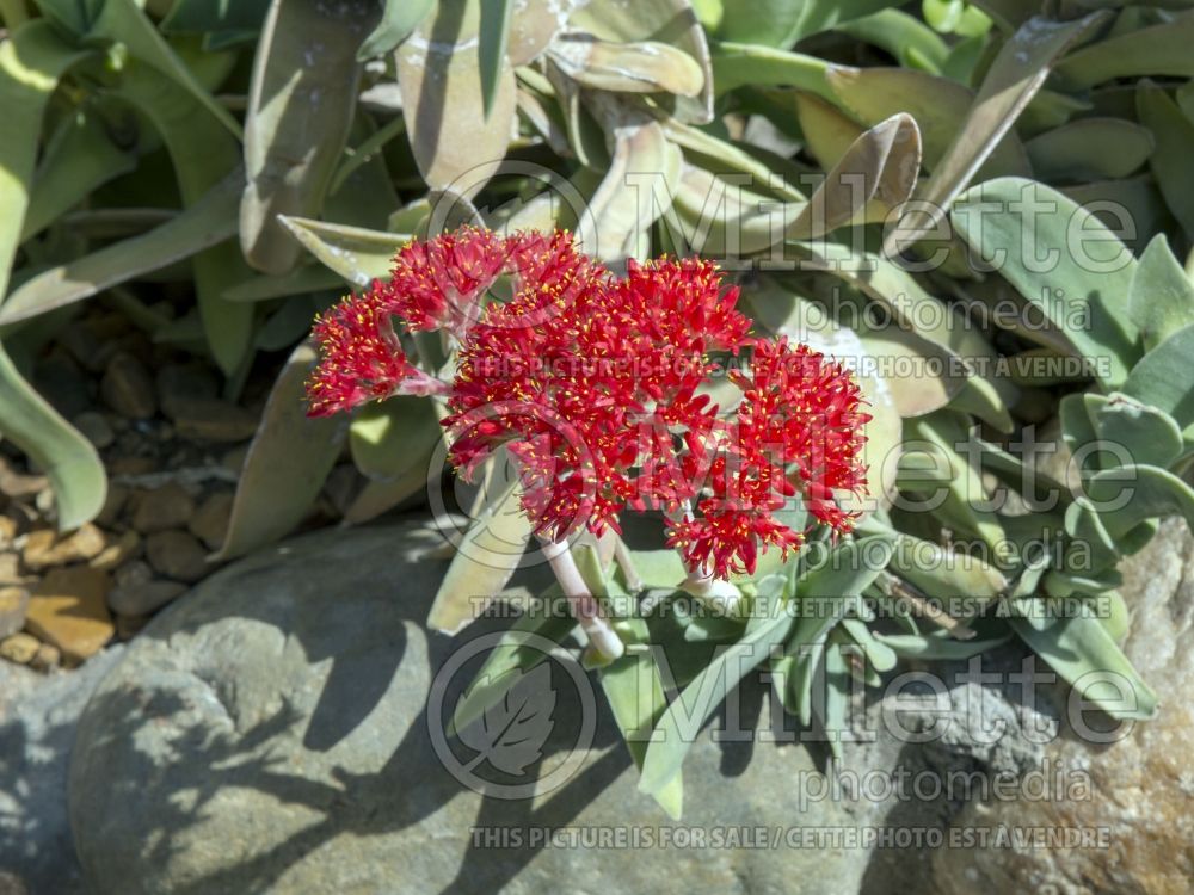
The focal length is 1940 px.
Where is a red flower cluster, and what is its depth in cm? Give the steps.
Pixel: (610, 392)
Edge pixels: (348, 301), (863, 482)
Span in pixels = √((863 - 348)² + (482 - 301)²) = 546 px
True span ≈ 14.1 cm
Depth = focal length × true span / span in pixels = 1940 × 14.1 / 546 = 50.1 cm
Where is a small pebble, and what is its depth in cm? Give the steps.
Pixel: (62, 547)
Edge pixels: (22, 554), (106, 539)
Span in pixels = √((106 - 22)² + (554 - 539)²) = 85 px
True span ≈ 3.2 cm
Depth = focal length × true span / span in pixels = 1940 × 3.2 / 85 = 73.0 cm
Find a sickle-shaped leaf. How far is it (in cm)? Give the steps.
Pixel: (195, 184)
Edge pixels: (154, 69), (240, 363)
Span in pixels = √((240 - 154)² + (363 - 69)²) = 306 px
True span ≈ 10.9 cm
Depth = focal length × true span / span in pixels = 1940 × 10.9 / 306 = 69.1 cm
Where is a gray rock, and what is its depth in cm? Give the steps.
Pixel: (141, 591)
Edge pixels: (108, 594), (185, 587)
Span in pixels = √((185 - 108)² + (594 - 587)²) = 77 px
True span ≈ 2.9 cm
Depth = focal length × true span / span in pixels = 1940 × 2.9 / 77 = 73.1 cm
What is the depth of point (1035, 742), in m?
0.620
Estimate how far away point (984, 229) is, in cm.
60.7
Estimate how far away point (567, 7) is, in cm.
62.5
